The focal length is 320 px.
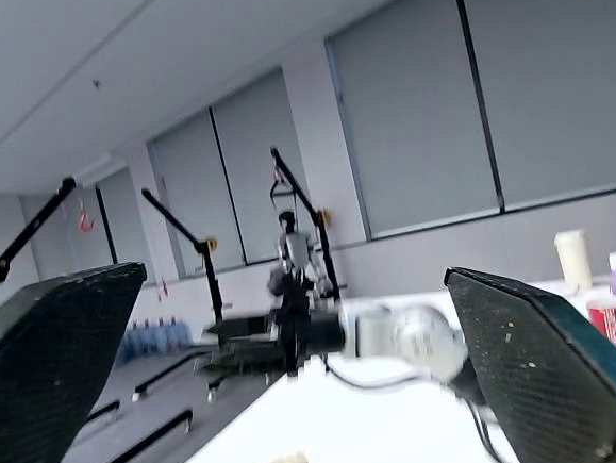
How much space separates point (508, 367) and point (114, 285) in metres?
0.09

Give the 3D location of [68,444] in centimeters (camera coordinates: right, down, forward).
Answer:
(-4.9, 4.3, 6.2)

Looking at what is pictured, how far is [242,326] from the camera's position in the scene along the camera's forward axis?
35.6 centimetres

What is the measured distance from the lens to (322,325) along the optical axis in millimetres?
325

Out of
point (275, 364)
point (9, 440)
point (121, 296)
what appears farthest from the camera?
point (275, 364)

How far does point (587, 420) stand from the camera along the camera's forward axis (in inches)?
1.95

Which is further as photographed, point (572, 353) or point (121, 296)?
point (121, 296)

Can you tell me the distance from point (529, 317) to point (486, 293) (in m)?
0.01

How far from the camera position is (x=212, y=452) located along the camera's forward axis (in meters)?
0.61

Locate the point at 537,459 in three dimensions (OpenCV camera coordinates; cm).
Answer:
(4.3, 4.3, 5.9)

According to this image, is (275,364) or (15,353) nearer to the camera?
(15,353)

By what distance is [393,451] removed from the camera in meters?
0.52

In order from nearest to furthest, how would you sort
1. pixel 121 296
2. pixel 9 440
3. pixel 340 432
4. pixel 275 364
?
pixel 9 440, pixel 121 296, pixel 275 364, pixel 340 432

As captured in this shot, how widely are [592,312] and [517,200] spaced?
5.627 feet

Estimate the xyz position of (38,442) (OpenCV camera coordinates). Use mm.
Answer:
(-47, 37, 53)

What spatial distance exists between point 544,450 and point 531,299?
0.03 meters

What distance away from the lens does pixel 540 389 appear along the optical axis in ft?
0.20

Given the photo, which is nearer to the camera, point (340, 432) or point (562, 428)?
point (562, 428)

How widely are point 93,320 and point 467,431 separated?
2.085 feet

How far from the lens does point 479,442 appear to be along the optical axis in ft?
1.63

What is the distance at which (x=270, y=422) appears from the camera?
26.58 inches

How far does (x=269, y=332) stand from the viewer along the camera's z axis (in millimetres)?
349
